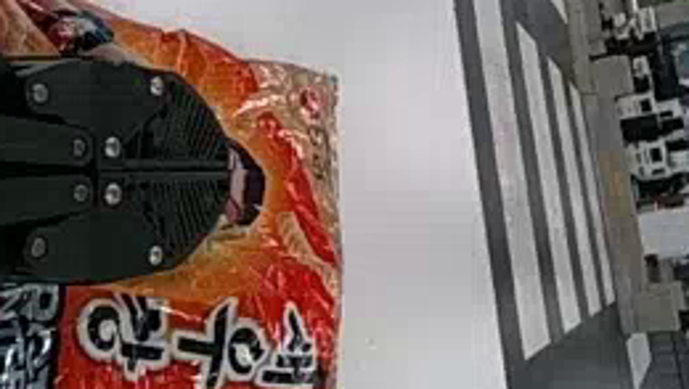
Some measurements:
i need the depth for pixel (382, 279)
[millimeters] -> 362 mm.
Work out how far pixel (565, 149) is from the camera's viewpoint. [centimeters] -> 477.8 cm.
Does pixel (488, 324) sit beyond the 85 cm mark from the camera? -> No.
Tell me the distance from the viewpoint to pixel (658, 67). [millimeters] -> 8814 mm.
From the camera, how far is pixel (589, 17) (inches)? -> 265.7 in.
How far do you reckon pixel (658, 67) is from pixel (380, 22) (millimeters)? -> 10017 mm.
